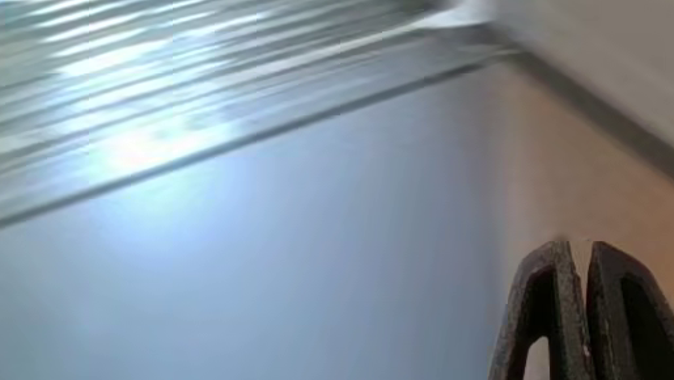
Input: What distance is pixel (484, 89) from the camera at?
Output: 80.6 cm
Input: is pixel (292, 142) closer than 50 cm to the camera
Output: no
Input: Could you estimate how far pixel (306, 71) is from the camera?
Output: 73.7 cm
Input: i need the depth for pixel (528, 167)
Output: 88.0 cm
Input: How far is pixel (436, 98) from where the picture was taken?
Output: 80.0 cm
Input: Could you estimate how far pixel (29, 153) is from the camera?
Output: 68.1 cm
